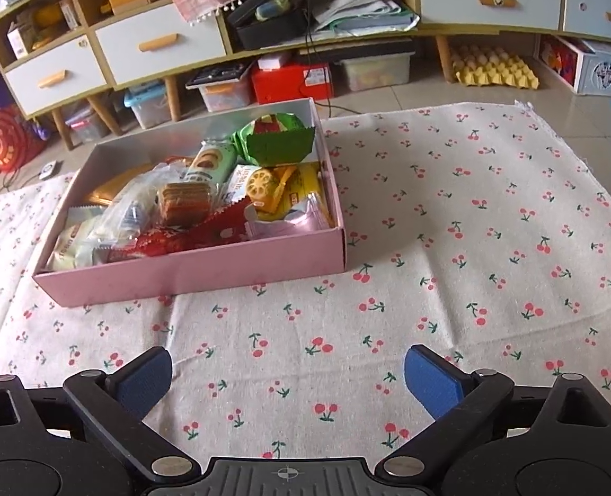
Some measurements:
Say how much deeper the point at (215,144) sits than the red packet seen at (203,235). Around 9.9 cm.
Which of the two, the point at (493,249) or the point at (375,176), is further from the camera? The point at (375,176).
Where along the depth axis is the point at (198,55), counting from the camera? Around 98.3 cm.
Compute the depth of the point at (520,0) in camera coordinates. Around 83.5 cm.
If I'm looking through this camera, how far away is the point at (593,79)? Around 94.7 cm.
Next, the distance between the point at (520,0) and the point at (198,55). Around 93.1 cm.
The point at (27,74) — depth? Around 93.9 cm.
